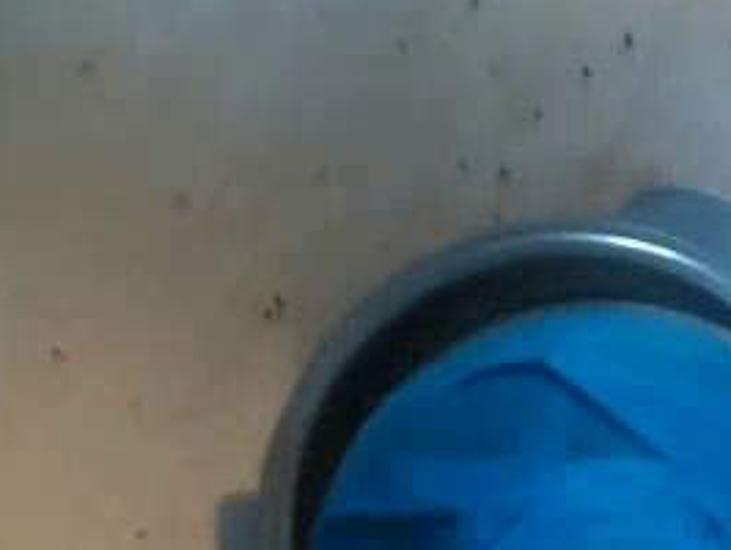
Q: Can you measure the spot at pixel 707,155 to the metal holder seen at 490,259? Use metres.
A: My estimate is 0.050 m.
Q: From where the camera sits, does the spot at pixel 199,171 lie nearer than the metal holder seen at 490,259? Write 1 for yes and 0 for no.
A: 0
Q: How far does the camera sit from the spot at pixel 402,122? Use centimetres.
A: Around 19.1 cm.
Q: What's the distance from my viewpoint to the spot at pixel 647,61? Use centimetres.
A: The depth is 18.8 cm.
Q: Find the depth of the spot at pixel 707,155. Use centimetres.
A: Estimated at 18.7 cm.
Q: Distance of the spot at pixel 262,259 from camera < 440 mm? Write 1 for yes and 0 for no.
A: 1
